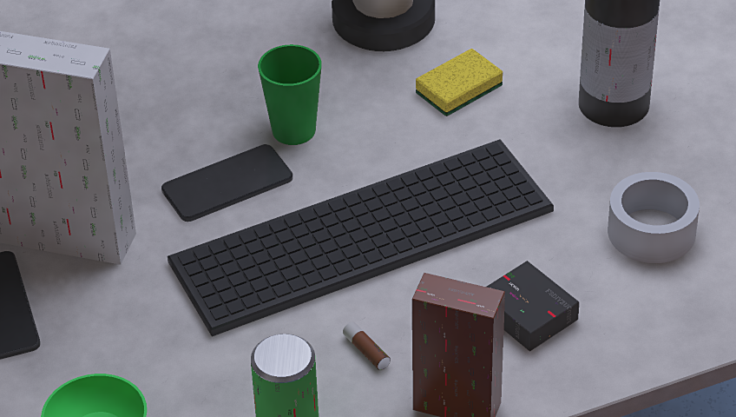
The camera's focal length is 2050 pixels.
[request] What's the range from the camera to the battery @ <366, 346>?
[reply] ~2.23 meters
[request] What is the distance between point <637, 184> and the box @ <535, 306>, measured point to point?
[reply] ~0.22 meters
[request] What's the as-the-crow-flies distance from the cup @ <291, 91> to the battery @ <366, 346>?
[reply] ~0.36 meters
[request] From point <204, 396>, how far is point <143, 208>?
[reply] ~0.31 meters
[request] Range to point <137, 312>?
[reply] ~2.30 meters
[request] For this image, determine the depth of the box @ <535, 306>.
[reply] ~2.25 meters
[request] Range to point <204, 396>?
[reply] ~2.21 meters
